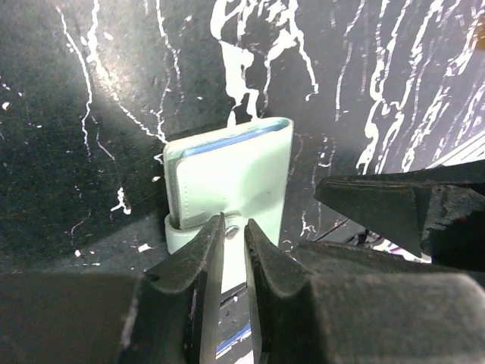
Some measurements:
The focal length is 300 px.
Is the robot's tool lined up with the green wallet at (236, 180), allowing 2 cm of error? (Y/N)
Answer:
Y.
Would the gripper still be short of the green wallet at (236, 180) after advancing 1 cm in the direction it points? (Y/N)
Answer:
Y.
